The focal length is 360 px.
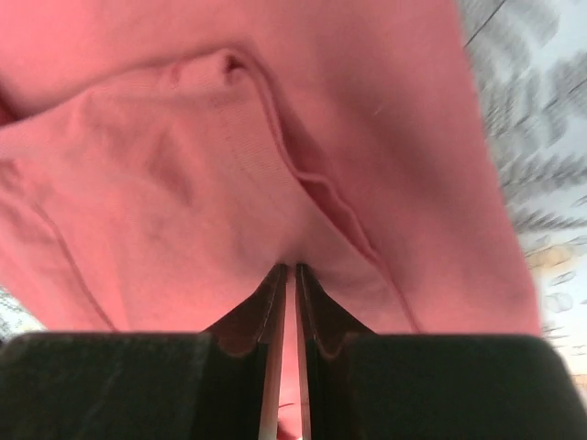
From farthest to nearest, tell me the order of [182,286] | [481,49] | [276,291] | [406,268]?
1. [182,286]
2. [406,268]
3. [276,291]
4. [481,49]

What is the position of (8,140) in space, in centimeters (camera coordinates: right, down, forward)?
(-10.1, -2.9, 12.6)

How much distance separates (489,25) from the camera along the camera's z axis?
8.5 centimetres

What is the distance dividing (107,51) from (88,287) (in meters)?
0.117

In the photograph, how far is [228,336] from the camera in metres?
0.075

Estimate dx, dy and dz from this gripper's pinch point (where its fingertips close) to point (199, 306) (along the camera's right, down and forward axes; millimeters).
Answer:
(-42, 19, 17)

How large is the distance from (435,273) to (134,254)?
0.123 meters

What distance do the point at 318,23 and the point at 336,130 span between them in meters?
0.029

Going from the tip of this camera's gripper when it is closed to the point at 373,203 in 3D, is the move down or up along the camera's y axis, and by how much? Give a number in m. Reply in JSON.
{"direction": "up", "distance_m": 0.026}

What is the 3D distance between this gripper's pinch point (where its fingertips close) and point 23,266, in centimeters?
12.7

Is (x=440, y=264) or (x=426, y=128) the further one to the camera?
(x=440, y=264)

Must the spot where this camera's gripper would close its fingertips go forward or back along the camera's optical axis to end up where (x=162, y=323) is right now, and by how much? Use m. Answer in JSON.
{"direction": "forward", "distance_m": 0.029}

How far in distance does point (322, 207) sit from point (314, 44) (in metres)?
0.050

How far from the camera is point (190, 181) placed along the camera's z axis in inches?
4.96

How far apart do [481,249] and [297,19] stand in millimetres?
93

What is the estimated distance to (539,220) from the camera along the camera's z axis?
0.114 m

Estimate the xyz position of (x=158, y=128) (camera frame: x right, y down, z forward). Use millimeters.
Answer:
(-44, -31, 116)

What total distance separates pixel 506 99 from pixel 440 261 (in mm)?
58

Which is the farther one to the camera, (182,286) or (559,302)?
(182,286)

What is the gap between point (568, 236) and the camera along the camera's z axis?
115 mm

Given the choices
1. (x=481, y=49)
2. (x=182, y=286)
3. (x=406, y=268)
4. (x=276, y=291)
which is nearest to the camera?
(x=481, y=49)

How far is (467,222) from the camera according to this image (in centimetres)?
11.8

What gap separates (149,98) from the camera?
109 millimetres

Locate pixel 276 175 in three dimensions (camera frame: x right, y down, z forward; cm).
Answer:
(-0.6, -1.6, 11.6)

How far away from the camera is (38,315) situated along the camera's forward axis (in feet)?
0.625

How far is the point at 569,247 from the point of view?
0.118 meters
